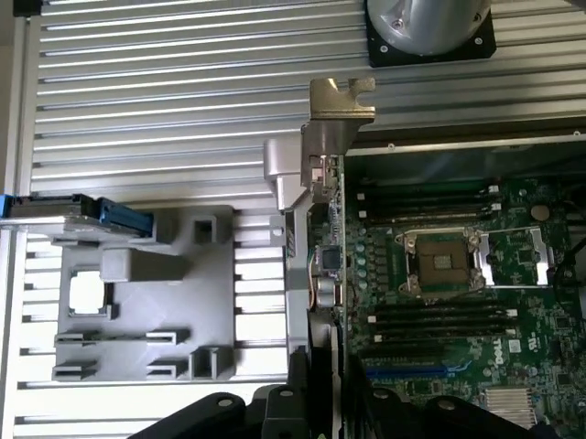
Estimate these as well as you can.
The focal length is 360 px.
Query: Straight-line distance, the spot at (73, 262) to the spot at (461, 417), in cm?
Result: 48.1 centimeters.
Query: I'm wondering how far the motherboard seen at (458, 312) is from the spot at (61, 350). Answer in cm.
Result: 46.6 centimeters.
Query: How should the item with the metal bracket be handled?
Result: It should be held gently by its edges or bracket, avoiding pressure on the electronic components.
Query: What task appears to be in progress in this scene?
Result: A robot appears to be handling a circuit card with a metal bracket beside an open computer.
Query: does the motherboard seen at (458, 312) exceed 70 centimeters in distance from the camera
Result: No.
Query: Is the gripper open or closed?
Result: Closed on an object.
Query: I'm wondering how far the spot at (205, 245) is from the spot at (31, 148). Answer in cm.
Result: 28.2 centimeters.
